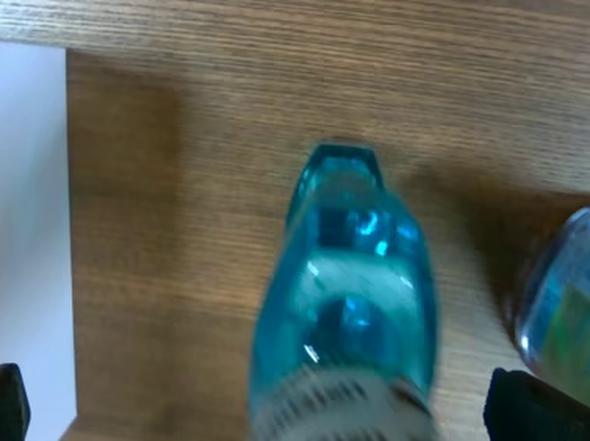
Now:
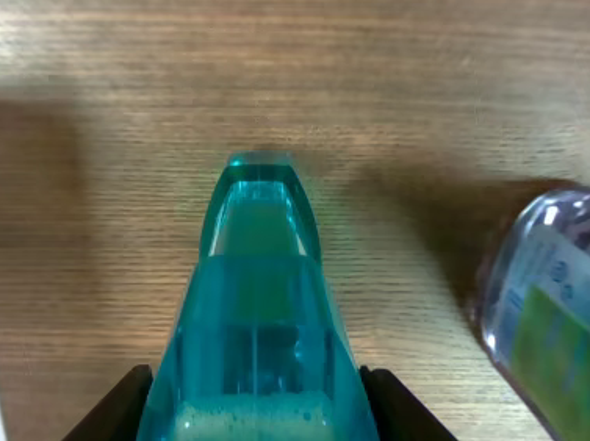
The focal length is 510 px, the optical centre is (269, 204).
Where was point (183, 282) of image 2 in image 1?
[251, 245]
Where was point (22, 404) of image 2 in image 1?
[94, 338]
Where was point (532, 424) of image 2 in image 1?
hidden
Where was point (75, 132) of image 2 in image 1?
[179, 103]
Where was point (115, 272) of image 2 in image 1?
[193, 230]
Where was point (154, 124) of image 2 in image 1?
[246, 104]
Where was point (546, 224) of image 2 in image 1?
[589, 232]
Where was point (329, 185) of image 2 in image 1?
[392, 176]
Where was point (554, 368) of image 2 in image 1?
[581, 355]
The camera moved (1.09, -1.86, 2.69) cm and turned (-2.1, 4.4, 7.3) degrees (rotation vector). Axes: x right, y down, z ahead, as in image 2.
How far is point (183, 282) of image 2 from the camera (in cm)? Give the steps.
Match in image 1: (251, 245)
Lens distortion: small
With the camera's turn undone = (251, 245) rotated by (2.1, -4.4, -7.3) degrees = (216, 231)
Parallax in y = 231 - 282 = -51 px
Pixels from centre = 231 - 204 = 27 px
Depth = (focal length * move down - pixels from centre * move ahead) / parallax = (510 * (-1.86) - 27 * 2.69) / (-51) = (-948.6 - 72.63) / (-51) = -1021.23 / (-51) = 20.0 cm
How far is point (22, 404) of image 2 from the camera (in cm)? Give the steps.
Match in image 1: (94, 338)
Lens distortion: small
With the camera's turn undone = (94, 338) rotated by (2.1, -4.4, -7.3) degrees = (69, 346)
Parallax in y = 346 - 404 = -58 px
Pixels from centre = 346 - 204 = 142 px
Depth = (focal length * move down - pixels from centre * move ahead) / parallax = (510 * (-1.86) - 142 * 2.69) / (-58) = (-948.6 - 381.98) / (-58) = -1330.58 / (-58) = 22.9 cm
